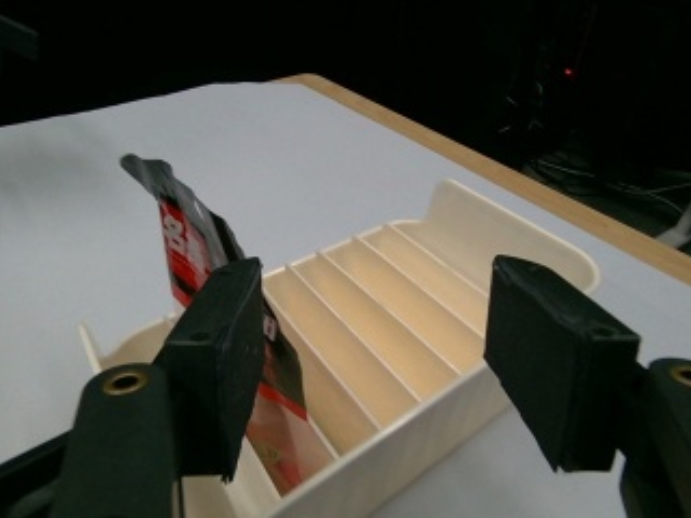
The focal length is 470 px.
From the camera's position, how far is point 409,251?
30.9cm

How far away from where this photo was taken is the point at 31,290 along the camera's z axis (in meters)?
0.346

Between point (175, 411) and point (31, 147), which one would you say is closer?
point (175, 411)

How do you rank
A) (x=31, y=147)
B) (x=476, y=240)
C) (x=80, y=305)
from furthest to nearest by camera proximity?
(x=31, y=147)
(x=80, y=305)
(x=476, y=240)

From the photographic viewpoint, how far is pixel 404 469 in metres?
0.214

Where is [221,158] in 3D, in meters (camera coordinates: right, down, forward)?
(-0.136, -0.110, 0.511)

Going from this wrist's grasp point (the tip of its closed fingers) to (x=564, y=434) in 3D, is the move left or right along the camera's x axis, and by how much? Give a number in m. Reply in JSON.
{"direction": "right", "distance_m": 0.027}

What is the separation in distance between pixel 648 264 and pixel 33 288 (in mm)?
503

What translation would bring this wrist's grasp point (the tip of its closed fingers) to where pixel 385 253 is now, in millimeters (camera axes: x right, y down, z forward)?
(21, -10, 212)

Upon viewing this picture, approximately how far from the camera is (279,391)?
167 millimetres

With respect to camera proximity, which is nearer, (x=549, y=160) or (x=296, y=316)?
(x=296, y=316)

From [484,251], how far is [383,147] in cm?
28.2

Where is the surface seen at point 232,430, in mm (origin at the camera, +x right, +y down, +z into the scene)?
(-18, 27, 73)

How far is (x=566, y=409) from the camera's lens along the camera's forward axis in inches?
2.76

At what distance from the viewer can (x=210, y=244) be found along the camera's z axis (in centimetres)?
18.1

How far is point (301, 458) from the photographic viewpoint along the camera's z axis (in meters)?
0.177

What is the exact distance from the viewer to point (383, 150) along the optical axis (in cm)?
54.5

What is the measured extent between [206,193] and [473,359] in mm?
316

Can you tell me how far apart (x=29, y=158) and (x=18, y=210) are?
0.104 m

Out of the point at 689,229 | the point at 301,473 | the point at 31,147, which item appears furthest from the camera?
the point at 689,229

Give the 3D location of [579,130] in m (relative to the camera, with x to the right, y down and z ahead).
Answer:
(1.004, -0.552, 2.022)

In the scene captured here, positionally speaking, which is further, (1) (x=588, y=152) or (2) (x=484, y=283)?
(1) (x=588, y=152)

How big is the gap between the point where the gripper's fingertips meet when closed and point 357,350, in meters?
0.135

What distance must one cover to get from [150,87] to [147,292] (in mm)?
1184

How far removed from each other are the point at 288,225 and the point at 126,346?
0.204 m

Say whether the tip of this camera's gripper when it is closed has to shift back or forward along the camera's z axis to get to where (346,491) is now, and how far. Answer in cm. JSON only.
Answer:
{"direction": "forward", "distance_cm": 6.6}

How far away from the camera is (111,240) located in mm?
396
